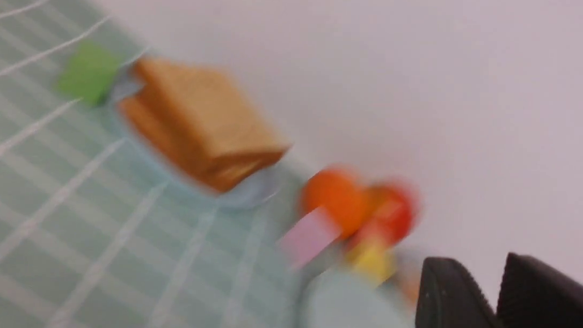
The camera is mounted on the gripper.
Please report the distance between the lens and point [568, 259]. (Unit: inches) Answer in JSON.

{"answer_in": 24.7}

Please report the distance between the lens and point [298, 67]. (Unit: inches) Answer in JSON.

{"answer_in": 21.8}

Please report the distance between the lens and point [357, 314]. (Unit: inches) Answer in JSON.

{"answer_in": 18.9}

Please report the distance between the lens and point [295, 58]. (Unit: inches) Answer in JSON.

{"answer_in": 21.7}

Please report the distance between the lens and point [264, 65]. (Unit: inches) Answer in JSON.

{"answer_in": 21.9}

Please report the distance between the lens and point [263, 36]. (Unit: inches) Answer in JSON.

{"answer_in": 21.4}

What's the depth of point [26, 55] in this frame? (Unit: inches) Answer in JSON.

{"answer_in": 16.3}

In the actual world, point [568, 259] is how far from point [357, 314]? (Unit: inches) Answer in JSON.

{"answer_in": 12.9}

